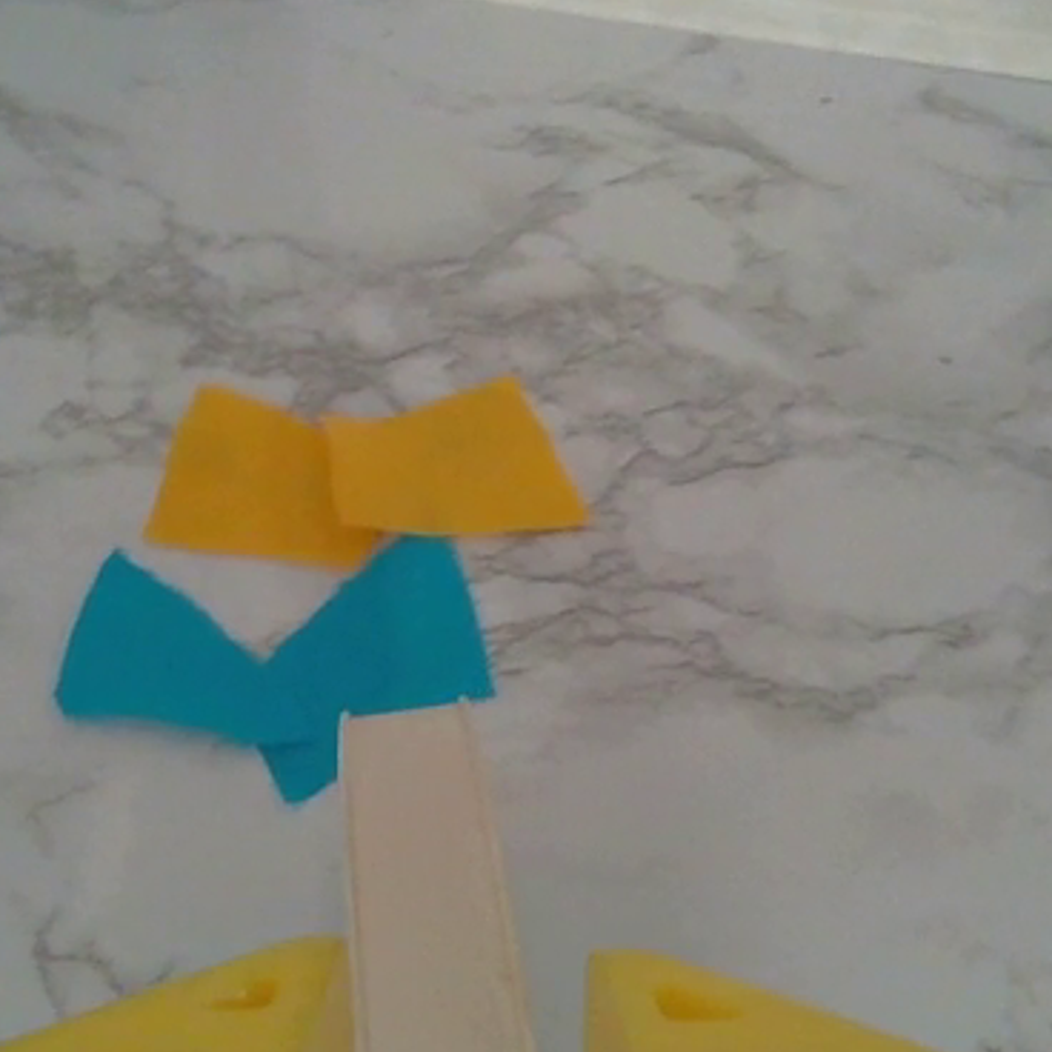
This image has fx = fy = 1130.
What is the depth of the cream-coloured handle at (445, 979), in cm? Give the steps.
Actual span ≈ 1.3 cm
Edges: (355, 991), (519, 971)
Span in pixels = √((519 − 355)² + (991 − 971)²) = 165 px
Depth = focal length × actual span / span in pixels = 1130 × 1.3 / 165 = 8.9 cm
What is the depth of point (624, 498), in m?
0.31
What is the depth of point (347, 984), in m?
0.09
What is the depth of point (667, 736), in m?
0.28
